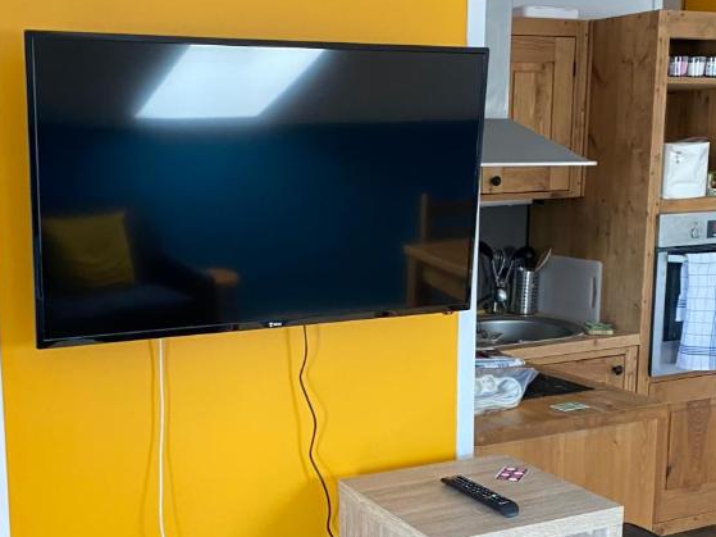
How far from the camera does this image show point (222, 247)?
5.33 feet

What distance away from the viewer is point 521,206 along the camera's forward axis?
4.25 m

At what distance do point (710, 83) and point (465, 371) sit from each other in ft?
7.24

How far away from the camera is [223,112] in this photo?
1.58 meters

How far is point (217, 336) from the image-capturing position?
1839 millimetres

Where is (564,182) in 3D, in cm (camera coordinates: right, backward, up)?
(81, -386, 34)

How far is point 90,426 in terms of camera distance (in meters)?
1.72

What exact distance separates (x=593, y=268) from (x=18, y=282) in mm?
2769

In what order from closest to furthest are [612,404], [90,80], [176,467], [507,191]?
[90,80] → [176,467] → [612,404] → [507,191]

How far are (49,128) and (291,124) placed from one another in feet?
1.40

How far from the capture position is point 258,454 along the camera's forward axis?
1.91 metres

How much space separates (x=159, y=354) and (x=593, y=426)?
52.4 inches

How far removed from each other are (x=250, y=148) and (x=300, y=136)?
10 centimetres

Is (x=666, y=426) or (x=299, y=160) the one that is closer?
(x=299, y=160)

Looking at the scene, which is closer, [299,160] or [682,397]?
[299,160]

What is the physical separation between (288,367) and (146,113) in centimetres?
65

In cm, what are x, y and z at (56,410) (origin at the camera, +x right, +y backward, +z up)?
(-56, -169, -26)

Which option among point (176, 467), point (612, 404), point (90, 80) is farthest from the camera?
point (612, 404)

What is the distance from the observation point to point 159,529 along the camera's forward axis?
1.81m

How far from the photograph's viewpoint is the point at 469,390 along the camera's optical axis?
2174 millimetres

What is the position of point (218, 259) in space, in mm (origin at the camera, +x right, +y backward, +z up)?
(-245, -1626, 16)

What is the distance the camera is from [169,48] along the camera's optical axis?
4.93ft
